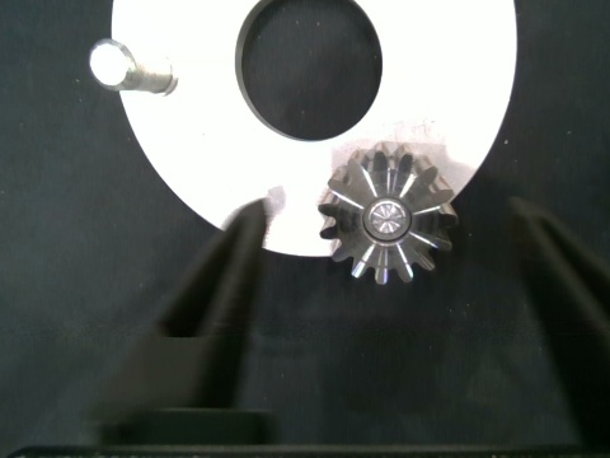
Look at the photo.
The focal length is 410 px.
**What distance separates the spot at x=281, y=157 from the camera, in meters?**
Approx. 0.153 m.

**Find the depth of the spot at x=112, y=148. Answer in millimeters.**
Approx. 170 mm.

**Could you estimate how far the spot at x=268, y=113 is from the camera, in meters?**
Approx. 0.155 m.

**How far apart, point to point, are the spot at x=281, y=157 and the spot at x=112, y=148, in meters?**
Approx. 0.069 m.

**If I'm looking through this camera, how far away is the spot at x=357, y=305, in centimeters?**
Approx. 17.0 cm.

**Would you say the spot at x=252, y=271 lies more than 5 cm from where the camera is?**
Yes.

